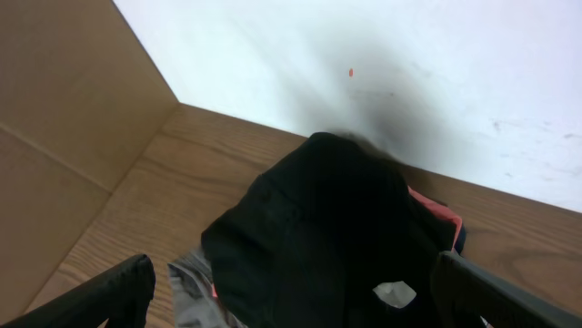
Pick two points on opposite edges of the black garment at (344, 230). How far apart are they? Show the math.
True size ≈ 26.1 cm
Endpoints: (207, 229), (454, 231)
Apparent size = √((454 - 207)² + (231 - 229)²) = 247 px
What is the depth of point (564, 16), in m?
0.23
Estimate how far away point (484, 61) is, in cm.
28.8
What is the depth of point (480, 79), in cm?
30.6
